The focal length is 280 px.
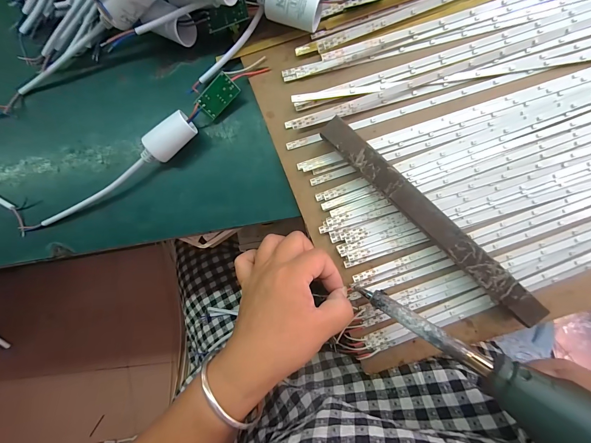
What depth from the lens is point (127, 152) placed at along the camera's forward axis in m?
0.280

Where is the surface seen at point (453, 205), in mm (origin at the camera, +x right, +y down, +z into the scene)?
(131, -13, 233)

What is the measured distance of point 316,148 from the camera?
0.249 metres

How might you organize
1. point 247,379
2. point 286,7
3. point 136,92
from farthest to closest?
1. point 136,92
2. point 286,7
3. point 247,379

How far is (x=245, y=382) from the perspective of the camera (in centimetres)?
19.3

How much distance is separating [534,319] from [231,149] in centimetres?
28.3

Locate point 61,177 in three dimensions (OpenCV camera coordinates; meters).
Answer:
(-0.239, -0.046, 0.290)

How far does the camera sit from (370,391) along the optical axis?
255 mm

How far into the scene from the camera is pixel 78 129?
28.5 cm

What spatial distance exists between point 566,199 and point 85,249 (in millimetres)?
434

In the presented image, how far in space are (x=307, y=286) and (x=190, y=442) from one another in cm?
13.4

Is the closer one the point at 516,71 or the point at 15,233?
the point at 516,71

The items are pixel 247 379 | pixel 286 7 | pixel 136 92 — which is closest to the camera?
pixel 247 379

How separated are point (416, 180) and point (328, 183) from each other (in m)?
0.074

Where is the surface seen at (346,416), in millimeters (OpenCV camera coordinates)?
(37, 140, 203)

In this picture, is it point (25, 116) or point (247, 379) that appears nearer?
point (247, 379)

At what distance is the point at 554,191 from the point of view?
0.224 m

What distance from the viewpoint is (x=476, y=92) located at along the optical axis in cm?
23.3

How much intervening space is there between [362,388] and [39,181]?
0.383 metres

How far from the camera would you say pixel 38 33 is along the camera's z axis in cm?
29.3

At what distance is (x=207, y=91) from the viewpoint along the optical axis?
0.249 m

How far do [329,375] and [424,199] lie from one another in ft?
0.623

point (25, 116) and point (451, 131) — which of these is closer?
point (451, 131)
